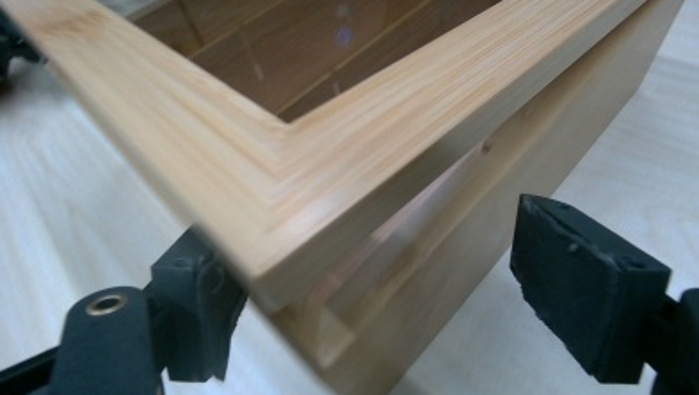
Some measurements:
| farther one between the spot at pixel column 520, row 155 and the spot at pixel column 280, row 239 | The spot at pixel column 520, row 155 |
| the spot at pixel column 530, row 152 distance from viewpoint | 10.8 cm |
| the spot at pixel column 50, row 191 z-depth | 26.4 cm |
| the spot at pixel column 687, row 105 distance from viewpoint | 20.5 cm |
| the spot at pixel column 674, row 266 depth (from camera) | 15.9 cm |
